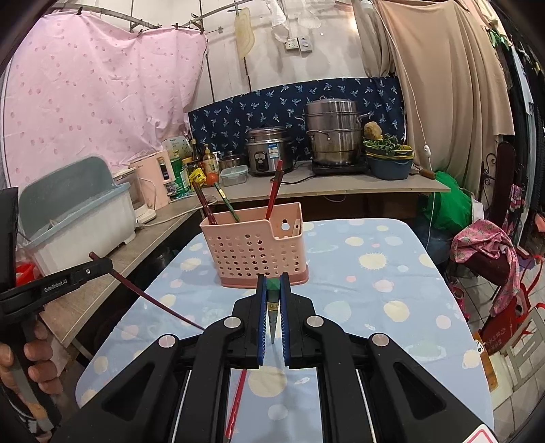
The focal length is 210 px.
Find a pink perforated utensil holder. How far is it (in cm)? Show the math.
Location: (248, 248)
Edge pixels: (210, 254), (303, 242)
Apparent size = sqrt((303 - 210)^2 + (254 - 242)^2) = 94 px
Actual size ≈ 18.1 cm
Depth = focal length * actual size / apparent size = 210 * 18.1 / 94 = 40.4 cm
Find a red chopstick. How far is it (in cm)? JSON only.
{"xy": [279, 172], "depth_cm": 36.8}
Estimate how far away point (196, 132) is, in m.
1.34
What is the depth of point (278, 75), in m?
1.15
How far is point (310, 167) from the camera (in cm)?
118.5
